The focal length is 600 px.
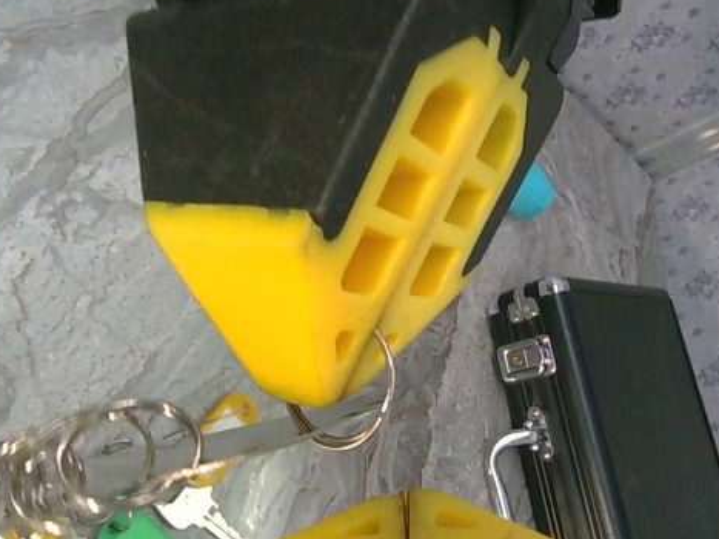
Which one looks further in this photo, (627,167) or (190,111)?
(627,167)

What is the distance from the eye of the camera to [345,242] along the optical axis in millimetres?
82

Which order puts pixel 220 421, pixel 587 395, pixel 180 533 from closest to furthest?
pixel 180 533 → pixel 220 421 → pixel 587 395

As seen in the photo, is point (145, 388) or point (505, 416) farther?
point (505, 416)

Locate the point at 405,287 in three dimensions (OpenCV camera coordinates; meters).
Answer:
(0.008, 0.003, 0.099)

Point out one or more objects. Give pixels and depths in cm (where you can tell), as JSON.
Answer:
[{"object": "small silver split ring", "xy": [365, 388]}, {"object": "black case", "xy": [628, 435], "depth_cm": 38.7}]

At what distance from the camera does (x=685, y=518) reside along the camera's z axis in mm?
400

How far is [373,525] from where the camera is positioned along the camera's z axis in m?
0.079

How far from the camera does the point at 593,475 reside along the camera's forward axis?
35.7 centimetres

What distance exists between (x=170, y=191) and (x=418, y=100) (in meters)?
0.039

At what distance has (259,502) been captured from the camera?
0.272 m

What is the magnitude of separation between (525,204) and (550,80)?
385mm

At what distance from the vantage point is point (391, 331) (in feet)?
0.337

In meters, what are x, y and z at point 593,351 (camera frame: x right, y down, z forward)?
(0.157, 0.055, 0.391)

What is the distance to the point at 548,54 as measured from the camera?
0.101m

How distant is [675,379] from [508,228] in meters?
0.182

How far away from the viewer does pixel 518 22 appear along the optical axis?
9.2cm

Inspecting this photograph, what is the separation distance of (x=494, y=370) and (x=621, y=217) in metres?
0.353
